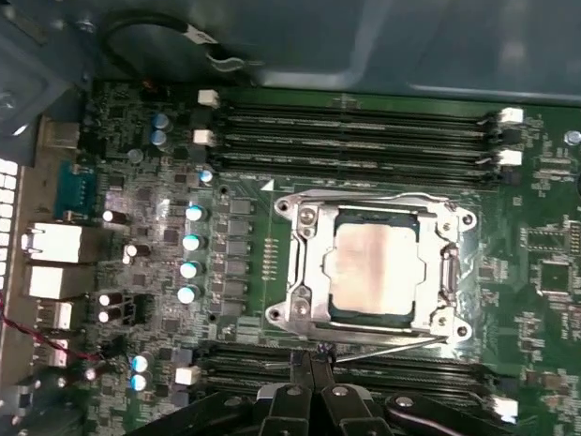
[request] What depth does the camera see the cpu at pixel (377,270) at (centimetres)? Leave out the unit.
[reply] 18.3
[request] What depth does the camera see pixel (276,252) at (centimetres)? Leave out the unit.
[reply] 19.3
[request] What depth does the camera see the thin socket lever at pixel (394,349) at (centimetres)? Leave out the unit.
[reply] 18.5
[request] What depth does the camera see pixel (128,269) at (centimetres)? Leave out the unit.
[reply] 19.6
[request] What depth does the camera see pixel (263,103) at (centimetres)? Leave out the unit.
[reply] 19.7
[request] What depth does the camera see pixel (573,306) at (centimetres)? Leave out the unit.
[reply] 18.7
